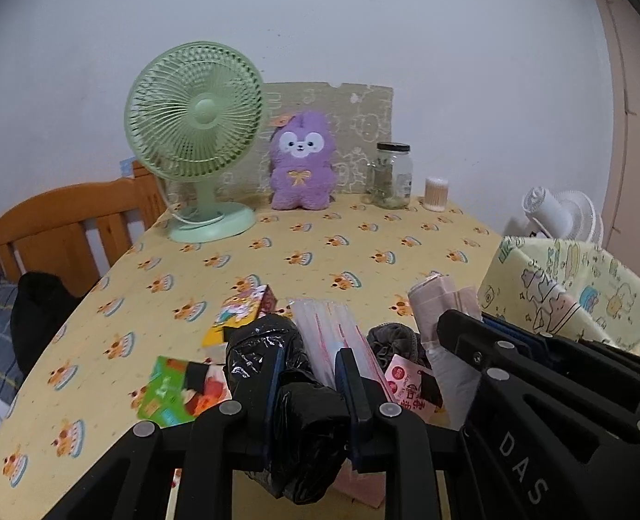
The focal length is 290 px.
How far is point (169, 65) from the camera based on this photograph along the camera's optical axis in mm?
282

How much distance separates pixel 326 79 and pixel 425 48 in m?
0.277

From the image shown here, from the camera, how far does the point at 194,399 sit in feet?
0.520

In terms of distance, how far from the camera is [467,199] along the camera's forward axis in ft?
2.411

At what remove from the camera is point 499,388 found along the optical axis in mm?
56

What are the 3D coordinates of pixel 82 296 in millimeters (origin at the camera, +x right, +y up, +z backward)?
(-764, -103, -676)

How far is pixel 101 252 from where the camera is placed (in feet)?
2.147

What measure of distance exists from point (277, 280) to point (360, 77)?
0.531 metres

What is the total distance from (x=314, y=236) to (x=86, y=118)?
686 millimetres

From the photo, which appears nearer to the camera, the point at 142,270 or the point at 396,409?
the point at 396,409

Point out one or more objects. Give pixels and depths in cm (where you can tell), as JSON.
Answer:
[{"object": "grey cloth", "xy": [396, 341], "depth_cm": 17.5}, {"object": "glass jar", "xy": [391, 175]}, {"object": "green fan", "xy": [197, 142], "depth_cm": 34.9}, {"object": "pink packet", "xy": [410, 390], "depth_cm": 15.6}, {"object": "wooden bed headboard", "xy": [58, 235]}, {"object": "crumpled black plastic bag", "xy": [299, 420], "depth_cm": 7.4}]

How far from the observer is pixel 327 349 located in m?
0.132

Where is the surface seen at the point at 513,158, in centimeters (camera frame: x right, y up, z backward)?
(59.3, 31.9, -68.5)

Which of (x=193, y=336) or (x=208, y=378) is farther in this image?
(x=193, y=336)

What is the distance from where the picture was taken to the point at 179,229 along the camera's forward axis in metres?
0.459

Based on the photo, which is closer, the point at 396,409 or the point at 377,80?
the point at 396,409

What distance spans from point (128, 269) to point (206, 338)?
10.12 inches

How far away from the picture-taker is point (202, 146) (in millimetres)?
358
